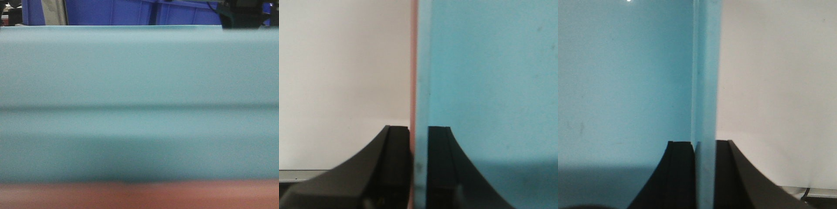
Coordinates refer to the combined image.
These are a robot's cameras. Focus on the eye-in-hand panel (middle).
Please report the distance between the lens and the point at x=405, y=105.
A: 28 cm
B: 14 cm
A
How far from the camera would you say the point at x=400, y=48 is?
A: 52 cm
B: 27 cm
B
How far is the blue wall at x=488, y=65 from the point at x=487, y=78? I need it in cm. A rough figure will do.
1 cm
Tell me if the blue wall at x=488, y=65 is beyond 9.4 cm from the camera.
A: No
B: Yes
B
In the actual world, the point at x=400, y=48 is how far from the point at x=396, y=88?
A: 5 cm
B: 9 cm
A
